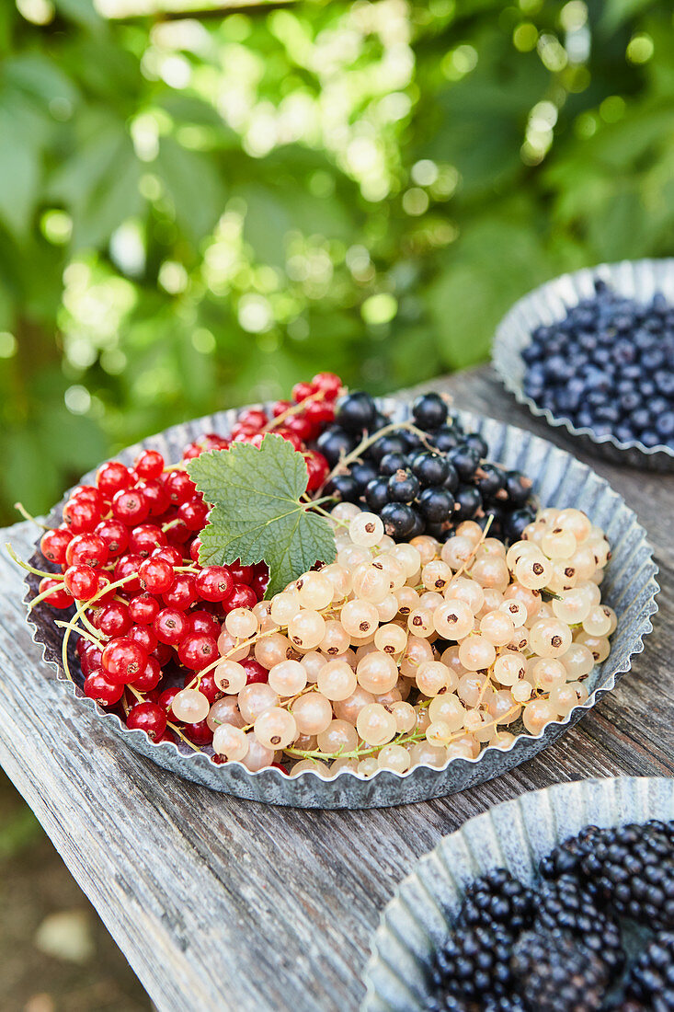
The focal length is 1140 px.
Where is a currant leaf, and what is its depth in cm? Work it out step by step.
Position in the image: (260, 510)
Opposite edges: (218, 452), (302, 570)
Size in pixels = √((302 − 218)² + (570 − 452)²) = 145 px
True size ≈ 4.2 cm
Distance = focal length × true size ÷ size in pixels = 1140 × 4.2 ÷ 145 = 33.0 cm
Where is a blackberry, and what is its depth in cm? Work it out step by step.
Position in the image: (579, 919)
Opposite edges: (542, 886), (623, 960)
Size in pixels = √((623 − 542)² + (960 − 886)²) = 110 px
True size ≈ 2.5 cm
Distance = focal length × true size ÷ size in pixels = 1140 × 2.5 ÷ 110 = 25.9 cm
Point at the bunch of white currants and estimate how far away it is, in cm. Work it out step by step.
Position in the image: (412, 649)
Opposite edges: (178, 718), (597, 591)
Size in pixels = √((597 − 178)² + (718 − 591)²) = 438 px
True size ≈ 11.9 cm
Distance = focal length × true size ÷ size in pixels = 1140 × 11.9 ÷ 438 = 31.0 cm
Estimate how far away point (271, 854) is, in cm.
29.4
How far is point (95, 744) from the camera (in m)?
0.320
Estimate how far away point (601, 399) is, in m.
0.428
